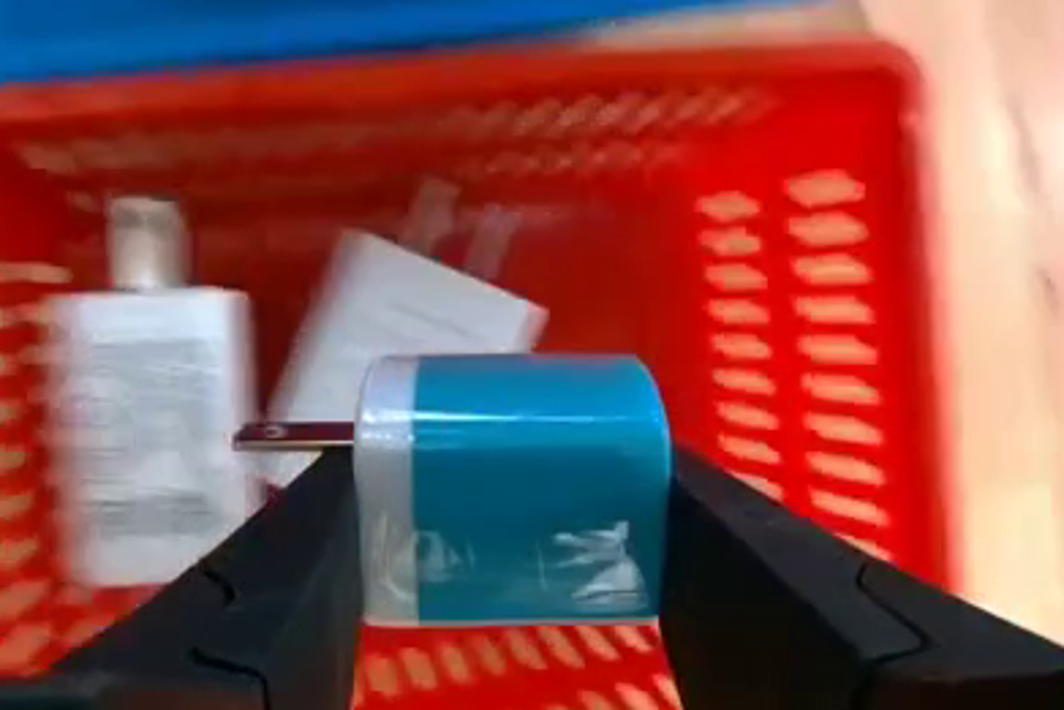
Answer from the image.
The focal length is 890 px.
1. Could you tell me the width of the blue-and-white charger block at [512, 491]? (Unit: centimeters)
3.3 cm or so.
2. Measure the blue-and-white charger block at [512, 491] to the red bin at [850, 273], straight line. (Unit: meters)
Straight line: 0.085 m.
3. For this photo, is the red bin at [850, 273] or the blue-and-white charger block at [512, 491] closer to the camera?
That's the blue-and-white charger block.
